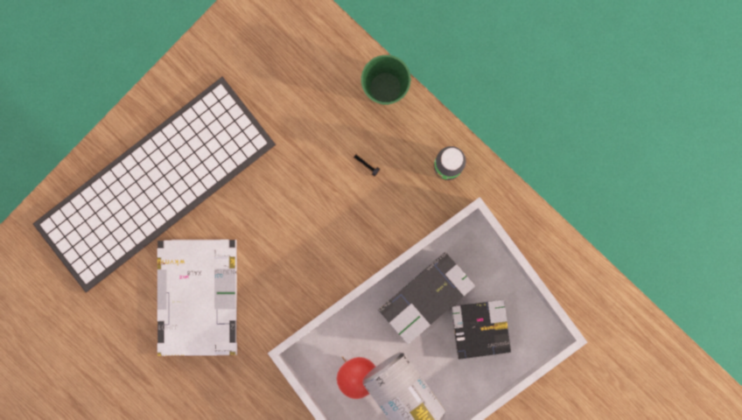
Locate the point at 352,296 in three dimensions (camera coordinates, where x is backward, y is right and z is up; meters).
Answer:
(-2.291, -0.027, -0.124)

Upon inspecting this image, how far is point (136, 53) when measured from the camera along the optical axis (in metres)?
3.040

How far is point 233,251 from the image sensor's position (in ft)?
7.727

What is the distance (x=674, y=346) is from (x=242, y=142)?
709mm

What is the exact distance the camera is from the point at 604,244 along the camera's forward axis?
3019 millimetres

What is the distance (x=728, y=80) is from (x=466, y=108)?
50.3 cm

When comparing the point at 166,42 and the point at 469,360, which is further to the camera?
the point at 166,42

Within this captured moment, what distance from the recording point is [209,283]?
235.3cm

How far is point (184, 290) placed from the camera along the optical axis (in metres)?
2.352

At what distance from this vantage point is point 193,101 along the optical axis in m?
2.368

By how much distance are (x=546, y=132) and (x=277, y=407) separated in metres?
0.933

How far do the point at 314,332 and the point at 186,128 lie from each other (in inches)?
14.13

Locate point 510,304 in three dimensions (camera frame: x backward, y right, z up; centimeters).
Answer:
(-236.2, 20.8, -14.0)

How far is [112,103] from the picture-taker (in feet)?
9.957

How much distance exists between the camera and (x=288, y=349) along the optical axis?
7.740 feet

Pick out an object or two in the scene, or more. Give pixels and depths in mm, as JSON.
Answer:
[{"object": "box", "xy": [480, 329], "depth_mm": 2331}]

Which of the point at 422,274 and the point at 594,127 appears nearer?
the point at 422,274

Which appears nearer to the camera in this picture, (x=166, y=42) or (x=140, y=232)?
(x=140, y=232)
